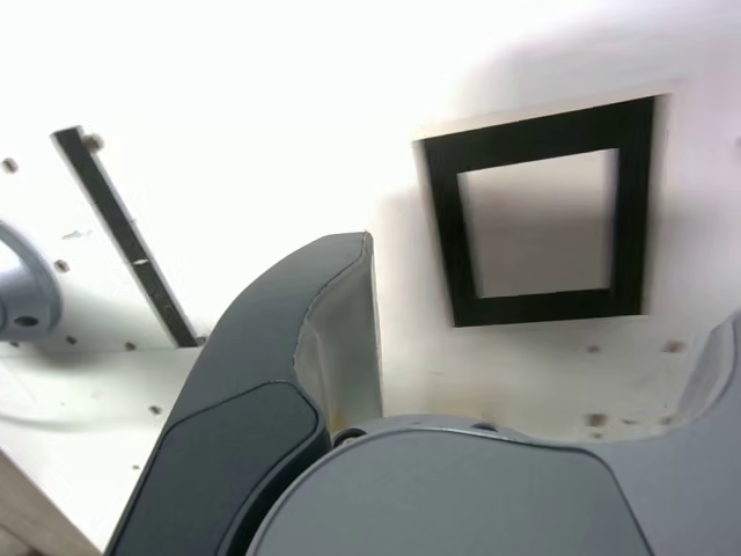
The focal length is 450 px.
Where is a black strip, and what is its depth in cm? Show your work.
Position in the image: (86, 167)
Opposite edges: (65, 130), (192, 345)
Span in the image = √((192 - 65)² + (345 - 130)²) = 250 px
Actual span ≈ 14.8 cm
Depth = focal length × actual span / span in the image = 450 × 14.8 / 250 = 26.6 cm
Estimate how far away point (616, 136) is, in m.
0.185
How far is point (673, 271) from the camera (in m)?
0.210
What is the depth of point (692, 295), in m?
0.215
